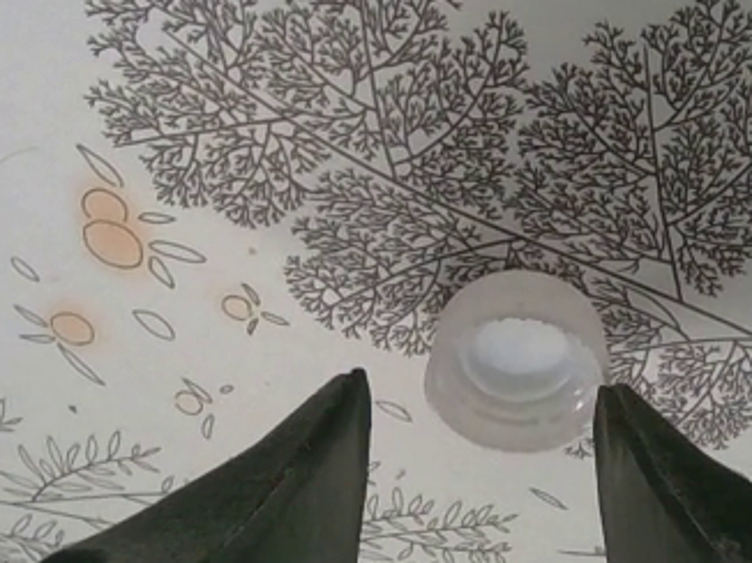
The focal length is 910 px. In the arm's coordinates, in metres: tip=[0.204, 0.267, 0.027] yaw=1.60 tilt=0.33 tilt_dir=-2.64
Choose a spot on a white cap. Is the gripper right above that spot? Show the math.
White cap: pixel (520, 354)
Where the gripper would land: (486, 374)
Error right in the image ≈ 0.005 m
Error up in the image ≈ 0.003 m
Image right, in the arm's axes = (cos(yaw), sin(yaw)) = (cos(1.60), sin(1.60)) = (-0.029, 1.000)
Image up, in the arm's axes = (-sin(yaw), cos(yaw)) = (-1.000, -0.029)
Move = error right · image right + error up · image up = 0.005 · (-0.029, 1.000) + 0.003 · (-1.000, -0.029) = (-0.003, 0.005) m
Goal = tip + move = (0.204, 0.267) + (-0.003, 0.005) = (0.201, 0.272) m
Distance to move = √((-0.003)² + 0.005²) = 0.006 m
Lined up (within 0.02 m)? 0.006 < 0.02, so yes
